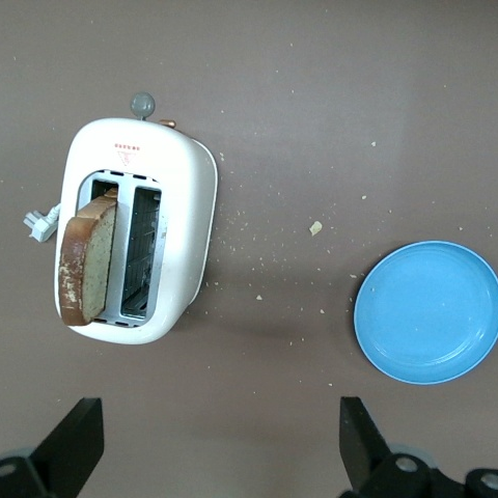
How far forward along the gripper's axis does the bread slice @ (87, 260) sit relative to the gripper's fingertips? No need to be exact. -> 16 cm
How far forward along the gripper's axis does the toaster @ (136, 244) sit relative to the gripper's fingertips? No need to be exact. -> 26 cm
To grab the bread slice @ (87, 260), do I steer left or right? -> left
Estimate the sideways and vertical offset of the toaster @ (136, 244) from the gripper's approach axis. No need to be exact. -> left: 11 cm, then up: 5 cm
